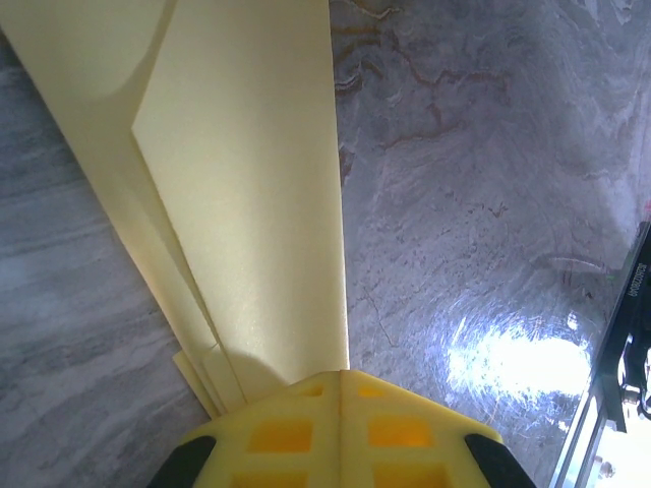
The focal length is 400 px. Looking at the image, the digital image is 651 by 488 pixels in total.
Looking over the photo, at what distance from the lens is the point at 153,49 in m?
0.063

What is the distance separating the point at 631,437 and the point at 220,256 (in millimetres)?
406

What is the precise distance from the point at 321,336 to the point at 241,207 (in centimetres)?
3.5

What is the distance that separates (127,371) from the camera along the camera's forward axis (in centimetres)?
6.7

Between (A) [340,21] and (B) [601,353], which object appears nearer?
(A) [340,21]

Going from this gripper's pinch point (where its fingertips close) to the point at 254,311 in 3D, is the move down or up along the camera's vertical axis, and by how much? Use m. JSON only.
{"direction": "up", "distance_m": 0.022}

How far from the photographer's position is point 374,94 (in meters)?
0.106

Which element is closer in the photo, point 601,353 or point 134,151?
point 134,151

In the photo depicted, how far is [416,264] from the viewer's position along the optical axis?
0.121m

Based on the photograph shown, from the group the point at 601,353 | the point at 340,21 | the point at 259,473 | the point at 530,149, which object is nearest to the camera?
the point at 259,473

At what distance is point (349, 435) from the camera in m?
0.064

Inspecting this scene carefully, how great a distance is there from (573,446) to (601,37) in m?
0.249

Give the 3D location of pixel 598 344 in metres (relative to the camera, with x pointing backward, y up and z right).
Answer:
(-0.261, -0.066, 0.177)

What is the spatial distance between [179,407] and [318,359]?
0.031 meters

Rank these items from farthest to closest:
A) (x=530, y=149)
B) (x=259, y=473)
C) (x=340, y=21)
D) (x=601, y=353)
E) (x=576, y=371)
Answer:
(x=601, y=353), (x=576, y=371), (x=530, y=149), (x=340, y=21), (x=259, y=473)

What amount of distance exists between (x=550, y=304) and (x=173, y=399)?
0.189 m

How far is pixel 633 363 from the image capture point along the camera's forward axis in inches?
11.19

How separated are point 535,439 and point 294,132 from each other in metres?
0.192

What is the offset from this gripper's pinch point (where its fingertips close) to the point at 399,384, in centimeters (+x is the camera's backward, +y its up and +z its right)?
(-2.4, -0.6, 1.9)

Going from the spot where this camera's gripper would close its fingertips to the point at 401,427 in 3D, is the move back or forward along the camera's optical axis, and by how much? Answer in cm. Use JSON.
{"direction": "back", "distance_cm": 2.2}

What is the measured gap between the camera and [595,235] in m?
0.248

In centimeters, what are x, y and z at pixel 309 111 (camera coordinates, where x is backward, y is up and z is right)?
(-8.5, 2.8, -0.4)

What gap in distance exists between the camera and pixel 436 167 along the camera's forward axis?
0.417ft

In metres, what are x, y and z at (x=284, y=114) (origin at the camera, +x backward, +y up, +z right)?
(-0.080, 0.026, -0.009)

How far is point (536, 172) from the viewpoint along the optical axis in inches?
7.14

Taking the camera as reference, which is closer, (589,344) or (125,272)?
(125,272)

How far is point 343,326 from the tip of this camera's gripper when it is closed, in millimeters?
16
